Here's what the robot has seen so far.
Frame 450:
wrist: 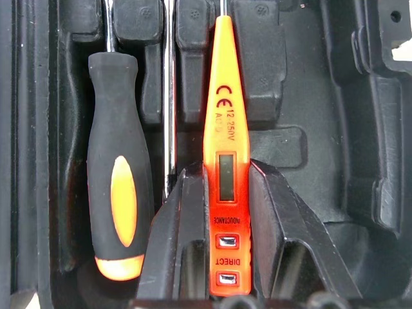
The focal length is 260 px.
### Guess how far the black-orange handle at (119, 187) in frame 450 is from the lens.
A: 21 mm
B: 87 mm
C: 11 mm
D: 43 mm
B

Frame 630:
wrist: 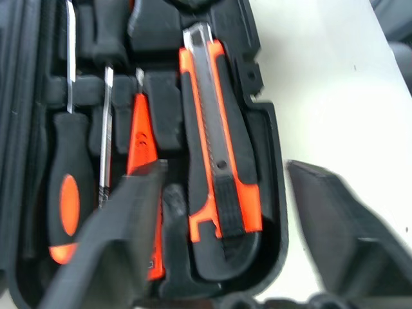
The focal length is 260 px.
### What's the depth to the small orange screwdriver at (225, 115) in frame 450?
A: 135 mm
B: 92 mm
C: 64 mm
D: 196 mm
B

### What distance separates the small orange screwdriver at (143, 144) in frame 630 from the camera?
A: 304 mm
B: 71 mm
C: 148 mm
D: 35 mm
C

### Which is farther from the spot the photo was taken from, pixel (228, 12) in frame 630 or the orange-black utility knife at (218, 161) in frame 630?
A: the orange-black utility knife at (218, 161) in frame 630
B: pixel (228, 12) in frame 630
B

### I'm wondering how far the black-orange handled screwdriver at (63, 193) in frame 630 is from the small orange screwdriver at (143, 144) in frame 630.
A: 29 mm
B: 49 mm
B

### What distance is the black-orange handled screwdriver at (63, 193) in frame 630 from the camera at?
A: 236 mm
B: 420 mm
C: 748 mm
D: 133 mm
D

